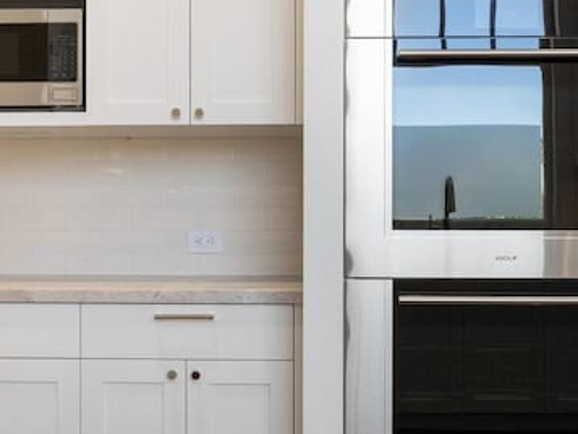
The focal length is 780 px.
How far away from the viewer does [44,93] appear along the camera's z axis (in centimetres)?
237

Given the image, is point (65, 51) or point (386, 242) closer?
point (386, 242)

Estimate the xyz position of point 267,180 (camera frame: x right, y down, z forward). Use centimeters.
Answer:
(-7, -13, 270)

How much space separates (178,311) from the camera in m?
2.19

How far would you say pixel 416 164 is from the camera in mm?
1947

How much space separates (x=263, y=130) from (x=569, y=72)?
978 mm

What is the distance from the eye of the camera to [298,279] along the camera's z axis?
8.73 ft

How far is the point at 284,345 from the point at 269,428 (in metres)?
0.23

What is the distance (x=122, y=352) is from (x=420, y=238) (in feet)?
2.92

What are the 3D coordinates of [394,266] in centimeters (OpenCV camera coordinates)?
(26, 12, 195)

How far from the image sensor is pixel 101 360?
2.20 m

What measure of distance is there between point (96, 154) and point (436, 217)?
1330mm

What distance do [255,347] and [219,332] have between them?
0.11 metres

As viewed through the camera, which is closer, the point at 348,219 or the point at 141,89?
the point at 348,219

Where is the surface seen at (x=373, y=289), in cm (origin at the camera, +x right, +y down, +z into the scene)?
(21, 18, 195)

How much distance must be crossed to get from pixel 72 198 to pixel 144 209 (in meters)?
0.26

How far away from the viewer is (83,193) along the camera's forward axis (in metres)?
2.76

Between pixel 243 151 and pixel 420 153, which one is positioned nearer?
pixel 420 153

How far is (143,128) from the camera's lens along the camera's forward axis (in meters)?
2.46

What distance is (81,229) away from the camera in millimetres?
2759

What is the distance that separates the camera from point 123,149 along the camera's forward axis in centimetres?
274
